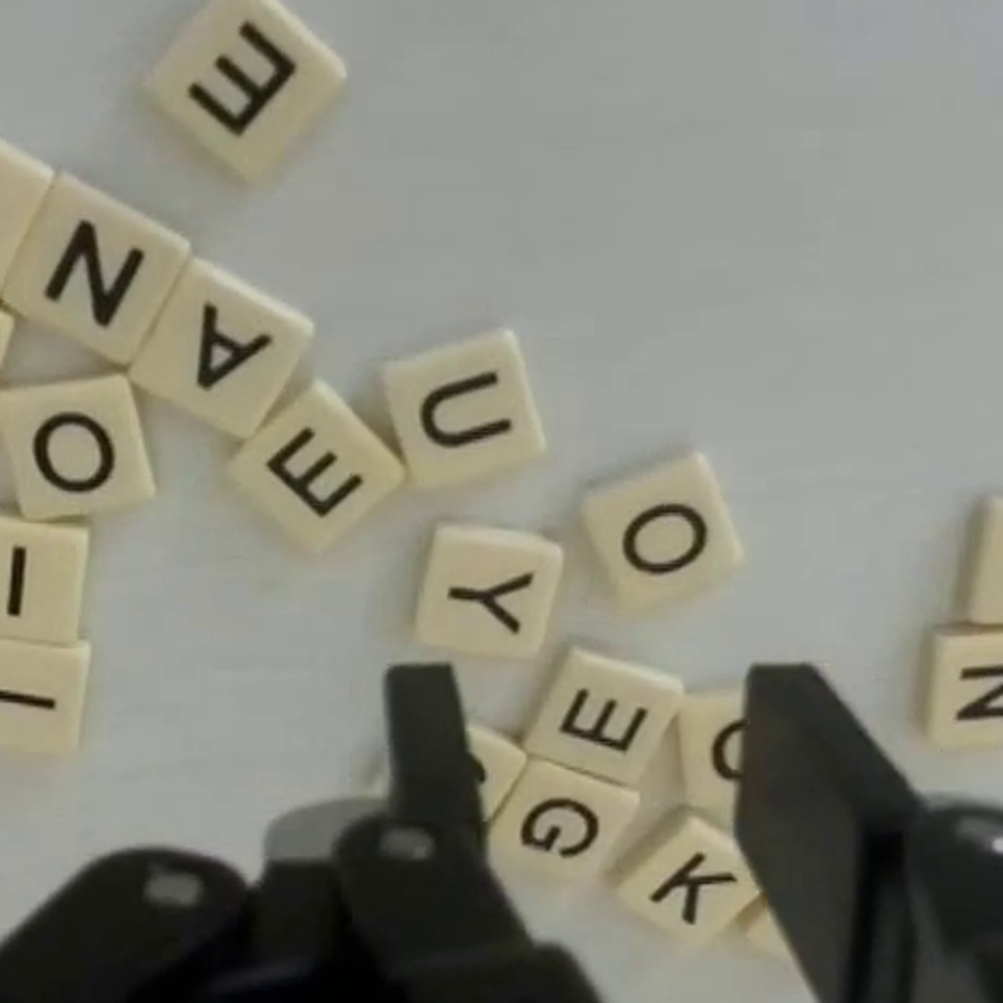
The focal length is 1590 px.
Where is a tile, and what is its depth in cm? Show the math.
Location: (245, 83)
Endpoints: (187, 25), (305, 132)
Apparent size = sqrt((305 - 187)**2 + (132 - 25)**2) = 159 px
Real size ~ 1.9 cm
Distance = focal length * real size / apparent size = 1590 * 1.9 / 159 = 19.0 cm
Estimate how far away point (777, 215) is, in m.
0.202
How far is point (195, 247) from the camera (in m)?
0.203
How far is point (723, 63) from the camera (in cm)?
19.4
